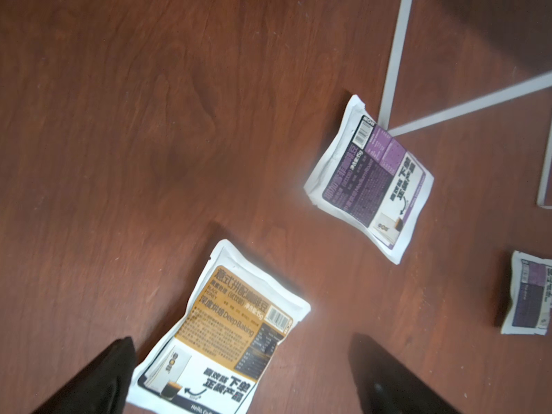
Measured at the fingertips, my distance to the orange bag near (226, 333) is 8.0 cm.
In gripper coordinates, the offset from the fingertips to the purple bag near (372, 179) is 11.2 cm to the right, 2.1 cm up and 13.0 cm forward.
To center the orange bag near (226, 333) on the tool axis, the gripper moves 1.3 cm to the left and 6.1 cm down.
